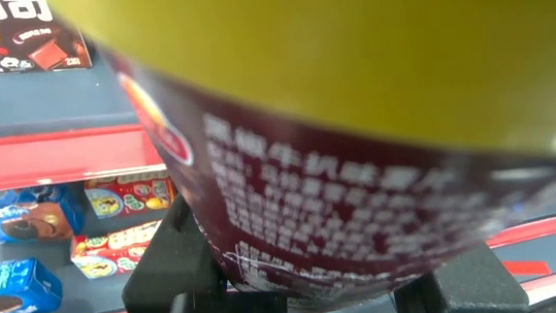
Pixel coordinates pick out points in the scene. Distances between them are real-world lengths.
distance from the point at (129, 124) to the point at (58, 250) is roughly 44.0 centimeters
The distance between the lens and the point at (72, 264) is 56.8 centimeters.
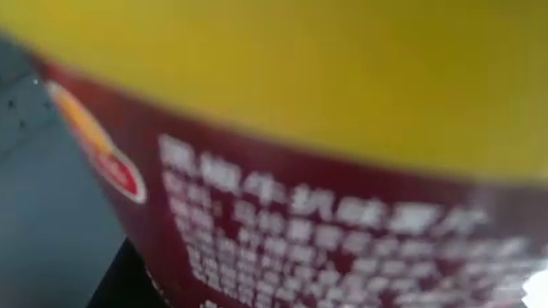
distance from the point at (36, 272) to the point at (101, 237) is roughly 4.8 centimeters
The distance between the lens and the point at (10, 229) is 30.6 centimeters.
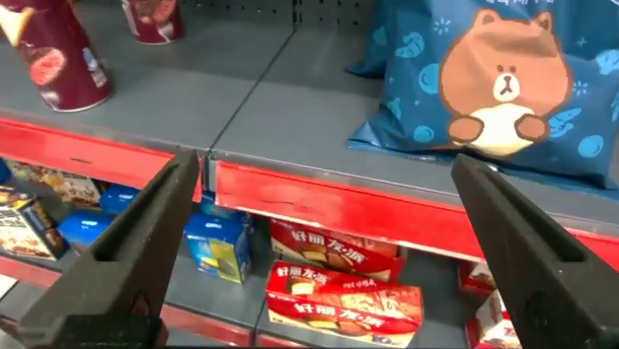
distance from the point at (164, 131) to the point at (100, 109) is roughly 8.2 centimeters
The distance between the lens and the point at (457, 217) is 25.5 centimeters.
